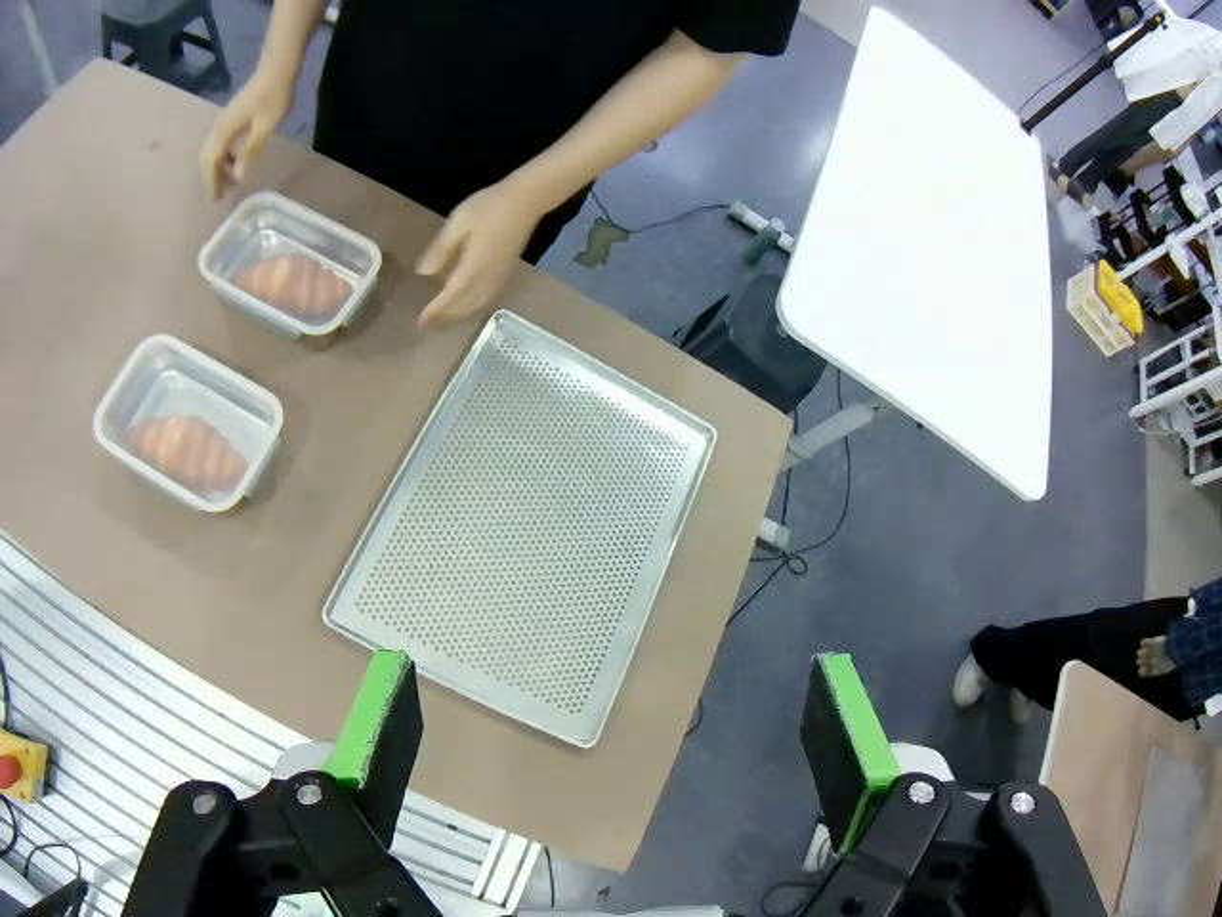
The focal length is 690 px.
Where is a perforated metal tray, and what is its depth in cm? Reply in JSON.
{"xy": [526, 518], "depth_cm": 73.6}
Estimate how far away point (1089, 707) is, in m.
1.122
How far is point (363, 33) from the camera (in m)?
0.647
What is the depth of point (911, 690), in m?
1.894
